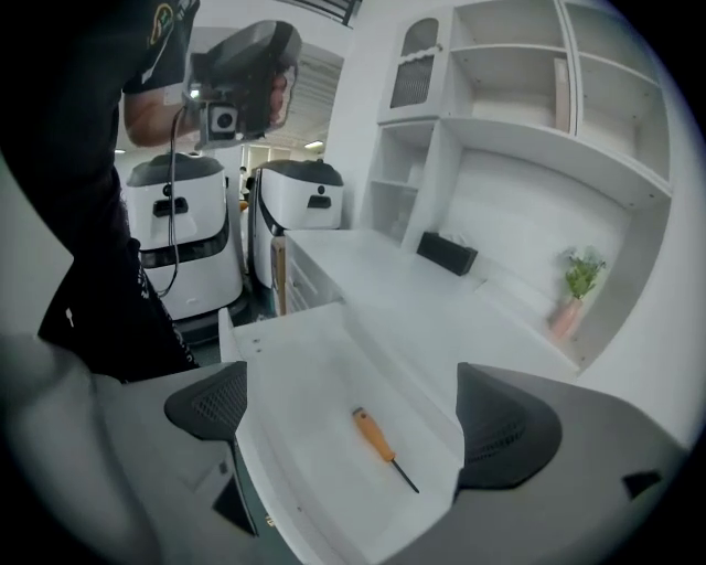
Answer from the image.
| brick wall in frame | N |
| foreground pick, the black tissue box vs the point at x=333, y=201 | black tissue box |
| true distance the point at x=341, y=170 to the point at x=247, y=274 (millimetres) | 1173 |
